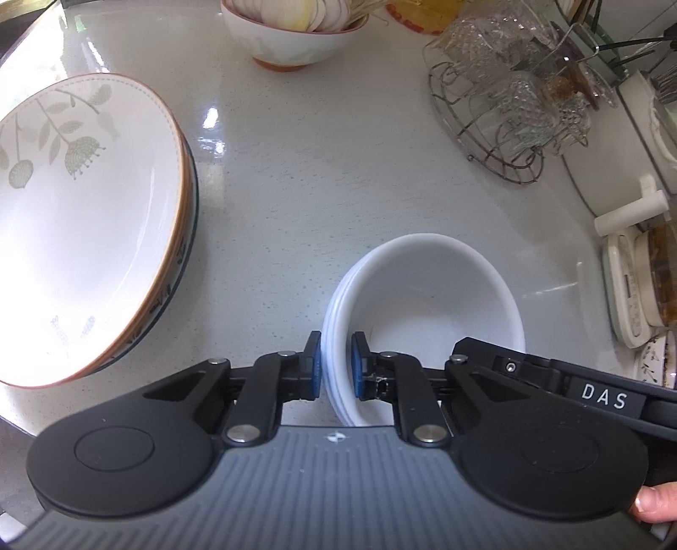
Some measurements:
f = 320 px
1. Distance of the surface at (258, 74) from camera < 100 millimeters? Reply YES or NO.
NO
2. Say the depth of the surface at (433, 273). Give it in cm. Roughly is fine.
18 centimeters
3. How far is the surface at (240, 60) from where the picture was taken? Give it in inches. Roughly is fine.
9 inches
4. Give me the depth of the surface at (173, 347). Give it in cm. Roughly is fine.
16 centimeters
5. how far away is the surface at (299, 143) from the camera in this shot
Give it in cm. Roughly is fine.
22 centimeters
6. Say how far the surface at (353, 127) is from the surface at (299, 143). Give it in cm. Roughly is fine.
5 centimeters
